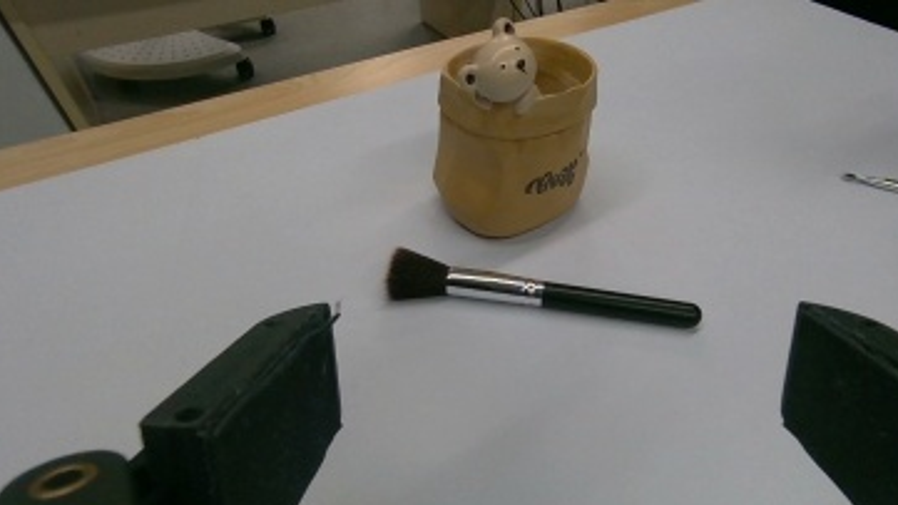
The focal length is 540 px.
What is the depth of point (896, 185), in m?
0.33
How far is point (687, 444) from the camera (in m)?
0.21
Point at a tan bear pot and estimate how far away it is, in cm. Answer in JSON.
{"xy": [513, 155], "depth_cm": 25.5}
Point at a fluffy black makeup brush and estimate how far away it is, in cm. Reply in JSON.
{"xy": [421, 279], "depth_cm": 25.5}
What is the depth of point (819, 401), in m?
0.09
